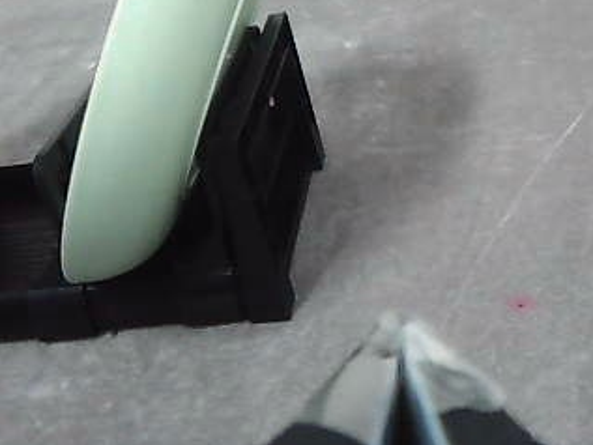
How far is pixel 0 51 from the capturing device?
2.112ft

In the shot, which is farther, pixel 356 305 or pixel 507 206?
pixel 507 206

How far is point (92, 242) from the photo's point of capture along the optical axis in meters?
0.278

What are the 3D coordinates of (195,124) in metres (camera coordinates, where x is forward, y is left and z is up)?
(0.268, 0.031, 0.031)

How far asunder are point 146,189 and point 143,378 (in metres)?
0.089

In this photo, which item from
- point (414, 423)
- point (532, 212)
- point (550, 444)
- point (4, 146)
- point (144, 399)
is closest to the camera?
point (414, 423)

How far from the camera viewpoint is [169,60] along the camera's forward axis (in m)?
0.243

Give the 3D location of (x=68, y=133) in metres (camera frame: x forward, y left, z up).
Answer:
(0.338, 0.087, 0.035)

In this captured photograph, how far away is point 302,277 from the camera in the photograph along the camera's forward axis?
1.146 feet

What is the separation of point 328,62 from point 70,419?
0.898ft

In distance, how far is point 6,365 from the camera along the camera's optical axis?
350 millimetres

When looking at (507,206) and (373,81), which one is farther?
(373,81)

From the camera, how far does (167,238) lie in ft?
1.097

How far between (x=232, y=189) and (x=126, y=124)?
0.064 meters

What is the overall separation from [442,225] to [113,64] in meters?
0.167

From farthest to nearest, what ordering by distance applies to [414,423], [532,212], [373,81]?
[373,81] > [532,212] > [414,423]

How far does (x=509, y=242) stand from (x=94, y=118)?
17.2 centimetres

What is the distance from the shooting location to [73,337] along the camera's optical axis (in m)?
0.350

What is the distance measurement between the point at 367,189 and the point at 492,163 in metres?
0.059

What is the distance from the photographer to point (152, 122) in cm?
24.8

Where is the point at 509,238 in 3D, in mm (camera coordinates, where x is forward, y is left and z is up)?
(335, -86, -7)

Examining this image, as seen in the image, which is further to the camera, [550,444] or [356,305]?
[356,305]

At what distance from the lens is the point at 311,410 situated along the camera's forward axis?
10.1cm
